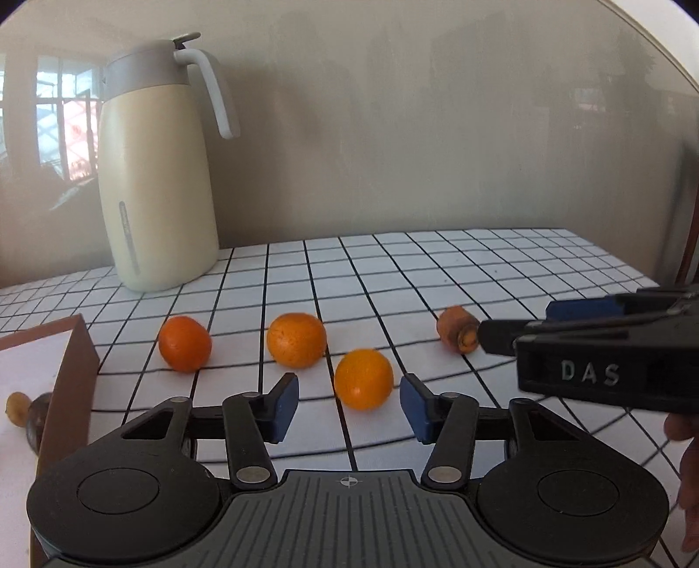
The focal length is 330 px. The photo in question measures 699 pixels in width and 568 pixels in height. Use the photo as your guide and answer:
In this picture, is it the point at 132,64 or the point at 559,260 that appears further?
the point at 559,260

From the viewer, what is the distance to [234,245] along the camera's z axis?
1.489 feet

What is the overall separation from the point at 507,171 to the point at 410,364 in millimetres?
425

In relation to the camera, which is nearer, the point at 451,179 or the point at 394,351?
the point at 394,351

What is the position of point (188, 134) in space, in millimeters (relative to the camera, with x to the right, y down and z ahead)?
(-165, -173, 277)

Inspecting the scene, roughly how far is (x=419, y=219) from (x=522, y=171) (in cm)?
21.5

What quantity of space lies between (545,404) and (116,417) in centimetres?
28.4

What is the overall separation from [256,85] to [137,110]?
18.1 cm

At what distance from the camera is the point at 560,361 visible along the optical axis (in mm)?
93

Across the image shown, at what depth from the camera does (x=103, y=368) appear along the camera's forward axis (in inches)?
8.20

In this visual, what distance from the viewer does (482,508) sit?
4.8 centimetres

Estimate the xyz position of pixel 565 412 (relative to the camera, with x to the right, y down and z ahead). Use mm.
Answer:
(140, 72, 170)

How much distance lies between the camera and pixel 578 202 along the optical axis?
20.60 inches

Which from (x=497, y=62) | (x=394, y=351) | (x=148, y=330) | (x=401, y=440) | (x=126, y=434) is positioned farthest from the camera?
(x=497, y=62)

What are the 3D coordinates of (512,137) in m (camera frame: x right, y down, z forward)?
(0.271, -0.272, 0.445)

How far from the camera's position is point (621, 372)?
69 mm

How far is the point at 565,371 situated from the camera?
9.1 centimetres

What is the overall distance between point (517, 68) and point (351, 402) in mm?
561

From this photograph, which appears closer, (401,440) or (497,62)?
(401,440)

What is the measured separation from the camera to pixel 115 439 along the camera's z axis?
0.203 ft

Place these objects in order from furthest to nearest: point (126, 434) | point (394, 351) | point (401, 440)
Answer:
point (394, 351) > point (401, 440) > point (126, 434)

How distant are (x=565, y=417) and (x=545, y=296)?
16.9 centimetres

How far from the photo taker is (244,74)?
1.122ft
